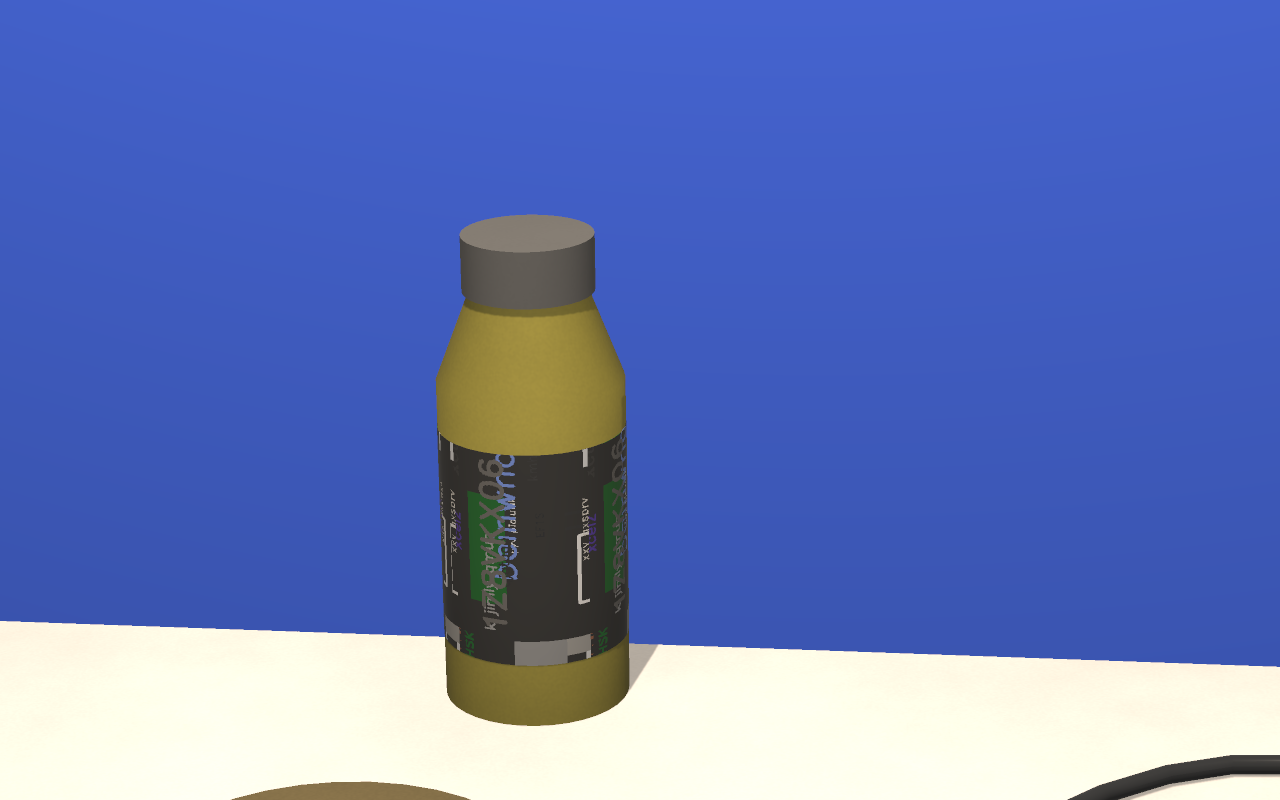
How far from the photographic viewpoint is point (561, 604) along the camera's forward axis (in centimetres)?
66.9

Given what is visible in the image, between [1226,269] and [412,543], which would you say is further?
[412,543]

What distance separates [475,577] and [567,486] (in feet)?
0.10

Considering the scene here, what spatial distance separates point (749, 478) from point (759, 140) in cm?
11.5

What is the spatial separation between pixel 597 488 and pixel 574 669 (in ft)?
0.14

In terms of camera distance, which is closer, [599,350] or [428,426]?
[599,350]

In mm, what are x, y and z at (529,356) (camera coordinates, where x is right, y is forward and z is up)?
(-24, 653, 10)

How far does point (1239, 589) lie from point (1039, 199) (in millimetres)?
148

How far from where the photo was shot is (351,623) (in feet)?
3.33

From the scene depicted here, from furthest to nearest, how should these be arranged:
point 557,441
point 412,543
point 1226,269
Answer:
point 412,543 > point 1226,269 > point 557,441

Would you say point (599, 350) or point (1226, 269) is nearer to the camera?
point (599, 350)

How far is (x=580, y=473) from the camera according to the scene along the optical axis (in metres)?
0.66

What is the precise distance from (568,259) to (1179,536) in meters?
0.38

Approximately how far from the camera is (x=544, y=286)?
651 mm

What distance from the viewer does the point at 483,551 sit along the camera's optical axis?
26.25 inches

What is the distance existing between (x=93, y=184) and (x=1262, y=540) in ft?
1.31

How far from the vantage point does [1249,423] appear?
37.68 inches

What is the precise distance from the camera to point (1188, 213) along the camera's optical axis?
937 millimetres

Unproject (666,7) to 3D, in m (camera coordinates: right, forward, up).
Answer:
(0.008, 0.933, 0.123)

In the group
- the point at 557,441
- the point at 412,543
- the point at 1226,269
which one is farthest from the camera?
the point at 412,543

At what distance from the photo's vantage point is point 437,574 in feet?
3.30

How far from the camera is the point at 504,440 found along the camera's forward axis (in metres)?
0.66

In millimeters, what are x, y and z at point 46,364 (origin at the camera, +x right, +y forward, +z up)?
(-199, 997, 12)
